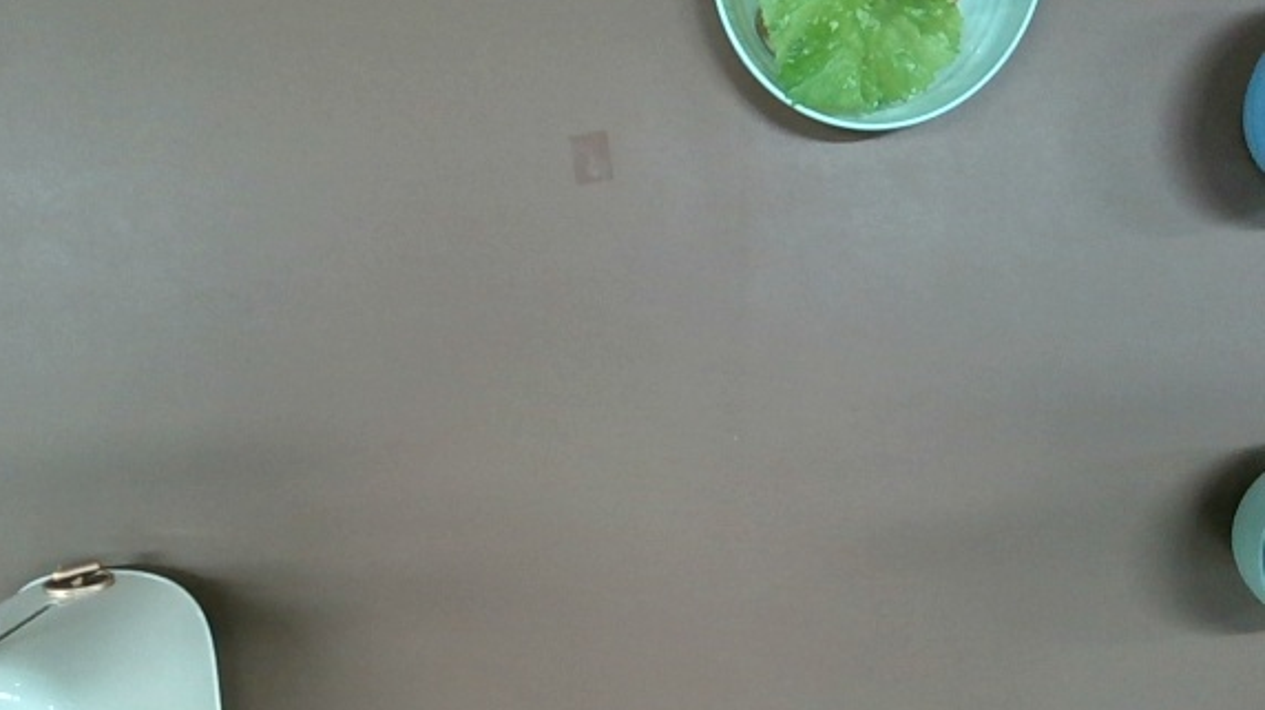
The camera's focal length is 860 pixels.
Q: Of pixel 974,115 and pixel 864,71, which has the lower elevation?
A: Pixel 974,115
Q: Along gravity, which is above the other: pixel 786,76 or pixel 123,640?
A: Pixel 123,640
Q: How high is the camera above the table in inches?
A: Around 21.9 inches
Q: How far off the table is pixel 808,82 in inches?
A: Around 1.2 inches
